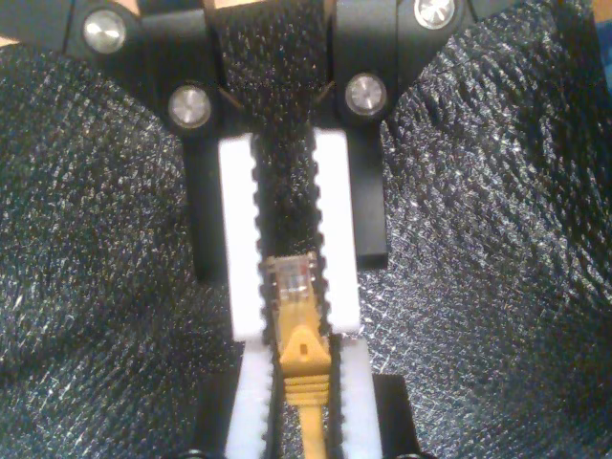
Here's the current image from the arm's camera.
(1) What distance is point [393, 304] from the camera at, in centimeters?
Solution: 43.4 cm.
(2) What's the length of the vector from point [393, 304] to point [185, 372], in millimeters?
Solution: 162 mm.
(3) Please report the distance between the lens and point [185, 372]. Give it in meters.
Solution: 0.431 m.
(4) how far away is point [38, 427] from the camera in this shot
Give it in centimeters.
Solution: 43.7 cm.
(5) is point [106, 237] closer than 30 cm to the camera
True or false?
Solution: False.
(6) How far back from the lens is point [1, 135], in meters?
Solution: 0.434 m.
